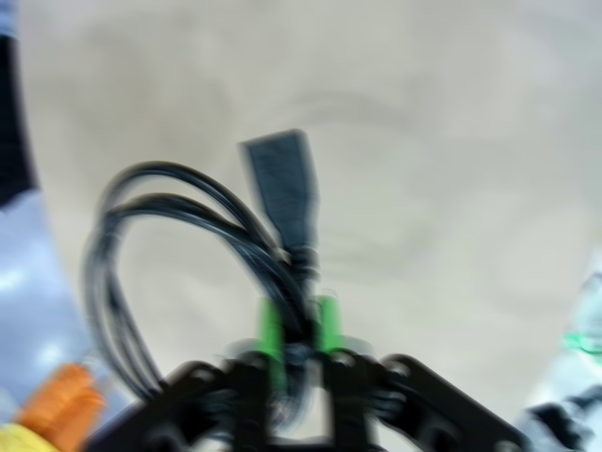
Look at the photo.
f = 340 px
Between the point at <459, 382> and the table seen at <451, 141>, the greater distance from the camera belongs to the point at <459, 382>.
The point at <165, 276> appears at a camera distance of 12.1 in.
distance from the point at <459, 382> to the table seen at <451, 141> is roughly 11.4 in
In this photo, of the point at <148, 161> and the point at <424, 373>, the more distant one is the point at <148, 161>.
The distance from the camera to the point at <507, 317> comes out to 12.4 in.
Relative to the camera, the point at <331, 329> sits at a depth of 4.7 in.
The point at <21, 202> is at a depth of 49.5 in.
